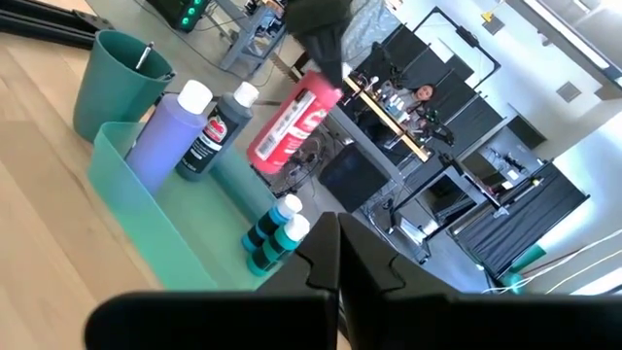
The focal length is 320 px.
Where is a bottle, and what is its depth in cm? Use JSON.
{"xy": [290, 122], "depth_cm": 36.9}
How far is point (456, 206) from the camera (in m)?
3.536
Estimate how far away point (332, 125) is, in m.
3.498
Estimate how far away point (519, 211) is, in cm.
463.8
